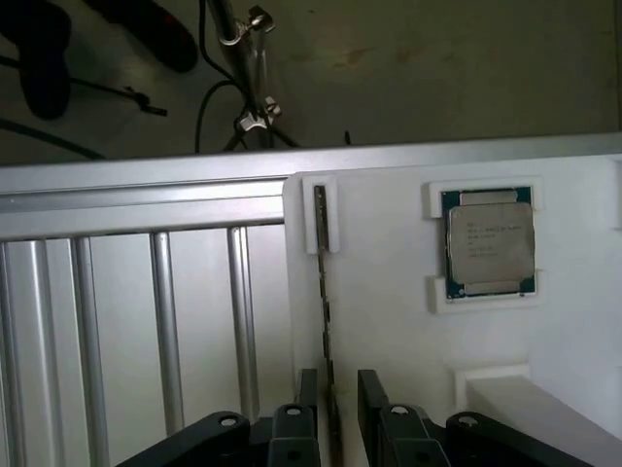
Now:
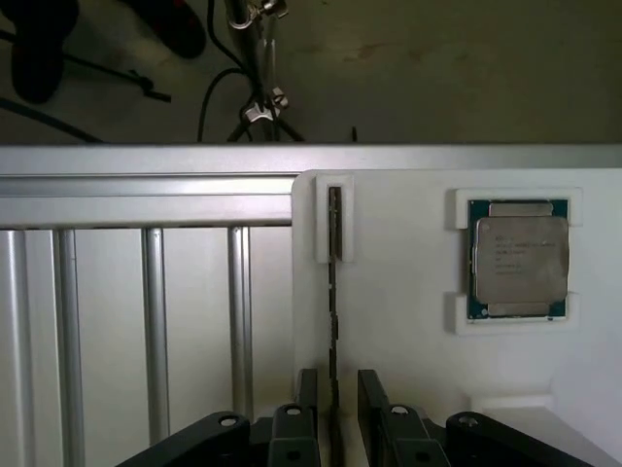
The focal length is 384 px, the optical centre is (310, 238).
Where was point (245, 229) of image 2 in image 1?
[242, 228]
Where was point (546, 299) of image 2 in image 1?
[516, 277]
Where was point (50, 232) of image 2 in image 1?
[67, 240]
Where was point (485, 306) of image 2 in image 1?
[462, 287]
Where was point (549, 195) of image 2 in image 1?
[513, 183]
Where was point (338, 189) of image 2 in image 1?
[322, 187]
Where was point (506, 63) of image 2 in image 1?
[493, 60]
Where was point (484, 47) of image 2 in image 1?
[470, 45]
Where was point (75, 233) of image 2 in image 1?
[90, 240]
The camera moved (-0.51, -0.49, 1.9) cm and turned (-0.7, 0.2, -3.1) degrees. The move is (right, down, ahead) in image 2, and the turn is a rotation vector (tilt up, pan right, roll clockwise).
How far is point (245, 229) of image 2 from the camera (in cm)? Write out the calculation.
Same point in image 1: (242, 228)
Lens distortion: small
Without the rotation = (242, 228) rotated by (0.7, -0.2, 3.1) degrees = (241, 220)
Disparity in y = 220 − 229 = -9 px, too small to triangulate
Depth by eye ≈ 17.9 cm
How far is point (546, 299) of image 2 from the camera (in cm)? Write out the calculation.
Same point in image 1: (516, 277)
Lens distortion: small
Without the rotation = (516, 277) rotated by (0.7, -0.2, 3.1) degrees = (512, 283)
Disparity in x = 512 − 546 = -34 px
Pixels from centre = 512 − 310 = 202 px
Depth = (focal length × move right − pixels from centre × move ahead) ÷ disparity = (384 × (-0.51) − 202 × 1.9) ÷ (-34) = (-195.84 − 383.8) ÷ (-34) = -579.64 ÷ (-34) = 17.0 cm
